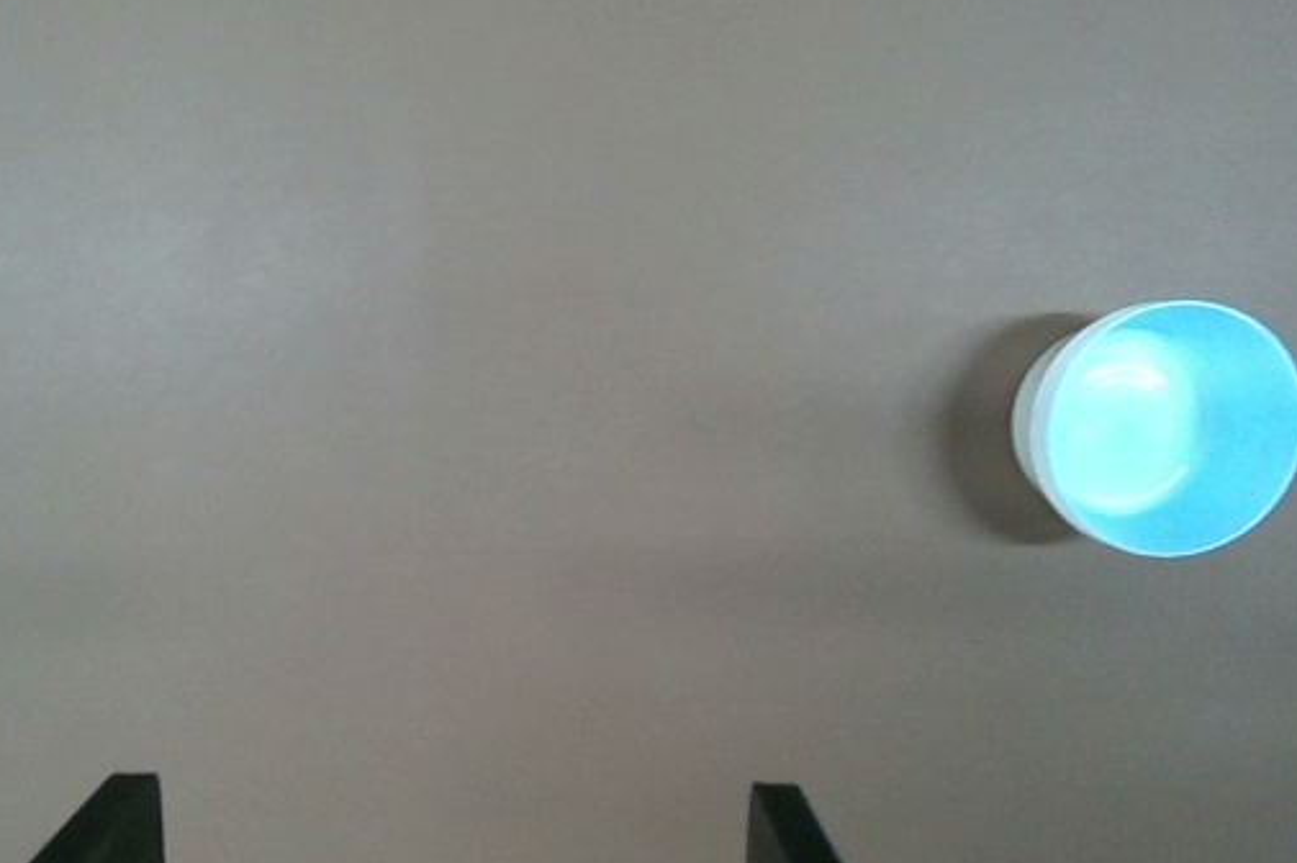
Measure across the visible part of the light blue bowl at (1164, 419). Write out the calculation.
Actual size ≈ 12.1 cm
Edges: (1110, 317), (1222, 542)
Apparent size = √((1222 - 1110)² + (542 - 317)²) = 251 px
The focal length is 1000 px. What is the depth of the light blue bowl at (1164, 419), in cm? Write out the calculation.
Depth = focal length · actual size / apparent size = 1000 · 12.1 / 251 = 48.2 cm
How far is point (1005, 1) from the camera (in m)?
0.491
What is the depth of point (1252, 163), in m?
0.498
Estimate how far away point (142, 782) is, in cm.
14.6
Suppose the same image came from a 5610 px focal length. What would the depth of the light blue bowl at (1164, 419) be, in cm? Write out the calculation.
Depth = focal length · actual size / apparent size = 5610 · 12.1 / 251 = 270.4 cm
